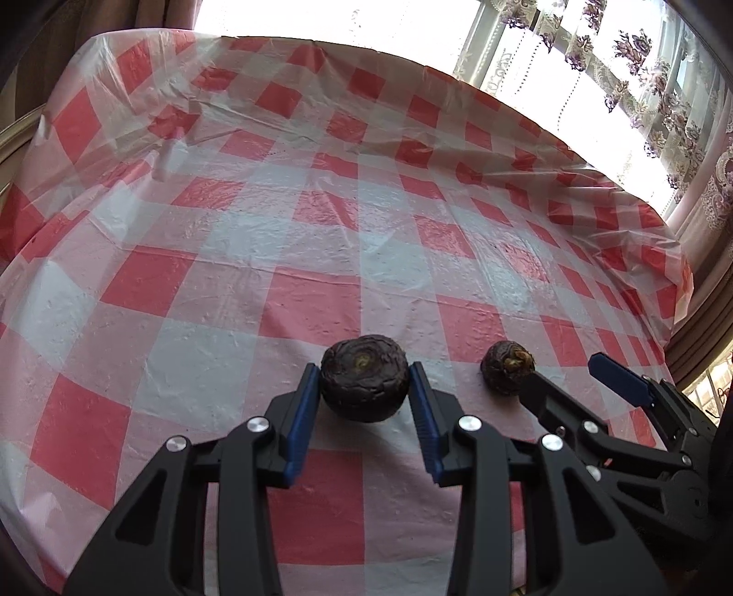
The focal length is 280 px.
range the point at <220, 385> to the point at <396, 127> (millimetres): 438
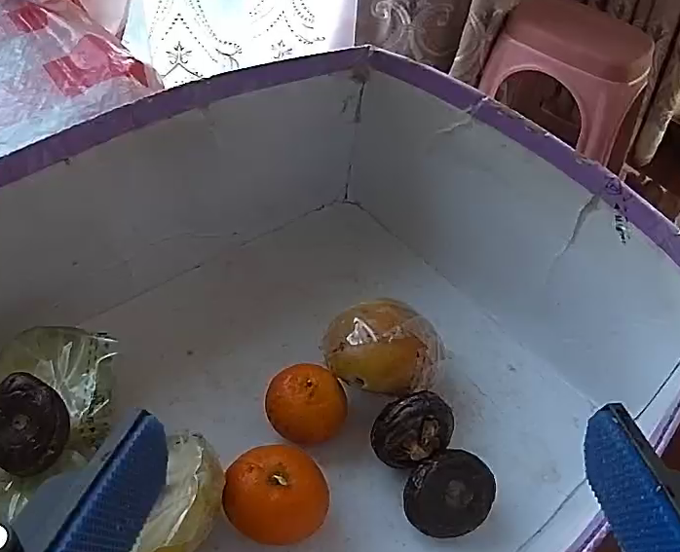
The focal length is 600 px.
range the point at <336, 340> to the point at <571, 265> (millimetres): 126
